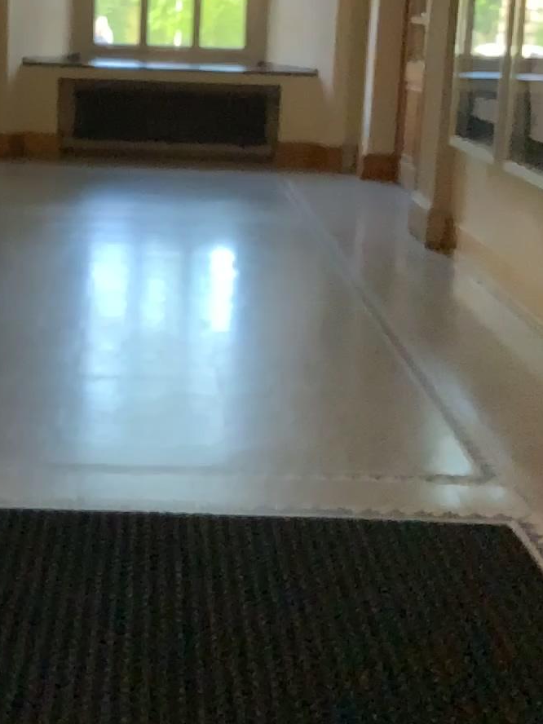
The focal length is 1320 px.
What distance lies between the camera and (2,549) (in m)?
3.59

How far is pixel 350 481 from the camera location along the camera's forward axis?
13.9ft

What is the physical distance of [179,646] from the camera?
3.12 meters

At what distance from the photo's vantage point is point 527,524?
13.1ft

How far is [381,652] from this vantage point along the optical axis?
316 centimetres
